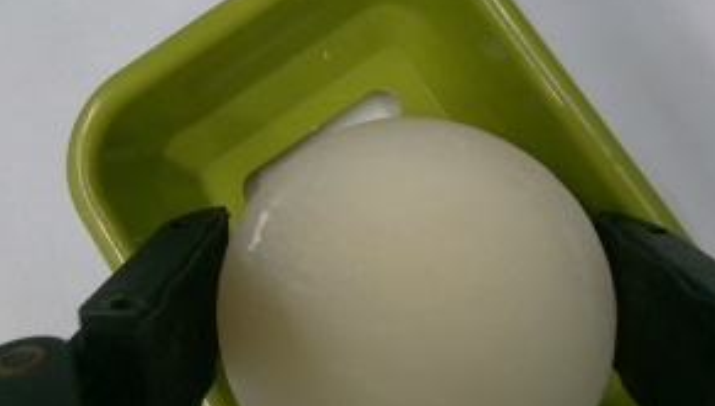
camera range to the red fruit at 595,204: not in view
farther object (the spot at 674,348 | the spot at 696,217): the spot at 696,217
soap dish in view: true
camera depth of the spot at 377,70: 13.0 centimetres
